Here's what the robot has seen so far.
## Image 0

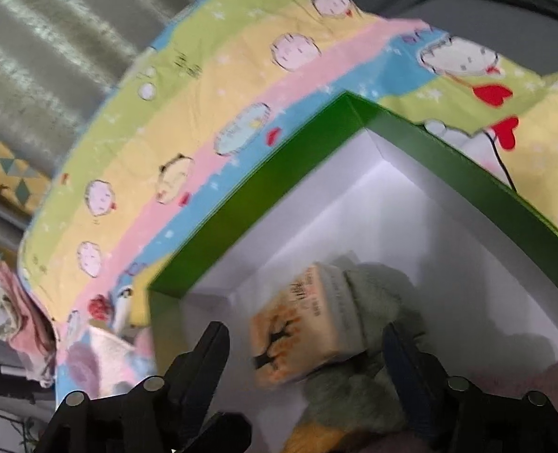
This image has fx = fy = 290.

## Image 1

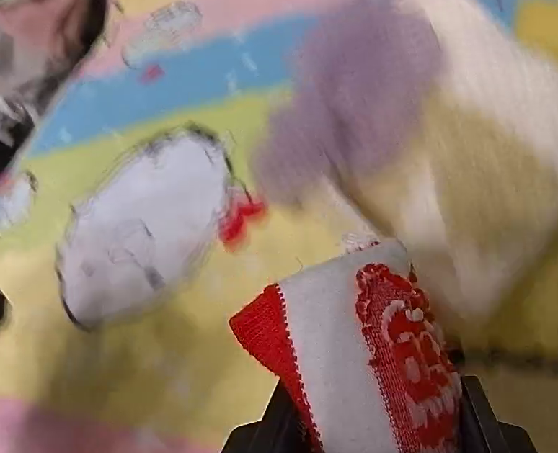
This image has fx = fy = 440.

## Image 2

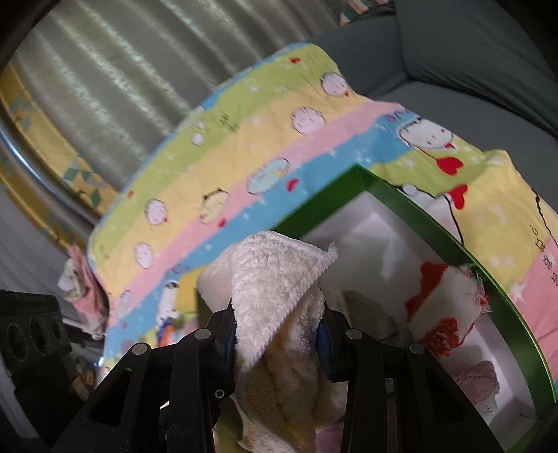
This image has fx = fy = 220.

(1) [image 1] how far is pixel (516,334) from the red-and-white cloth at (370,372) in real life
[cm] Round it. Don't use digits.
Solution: ten centimetres
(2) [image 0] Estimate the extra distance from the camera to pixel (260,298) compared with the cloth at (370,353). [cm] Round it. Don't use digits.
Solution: nine centimetres
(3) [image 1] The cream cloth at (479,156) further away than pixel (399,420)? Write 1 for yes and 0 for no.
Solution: 1
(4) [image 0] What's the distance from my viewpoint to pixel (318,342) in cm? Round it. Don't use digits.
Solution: thirteen centimetres
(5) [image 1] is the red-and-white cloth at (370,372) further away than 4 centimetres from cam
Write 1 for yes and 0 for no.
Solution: 1
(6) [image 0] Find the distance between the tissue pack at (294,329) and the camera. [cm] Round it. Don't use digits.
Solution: fifteen centimetres
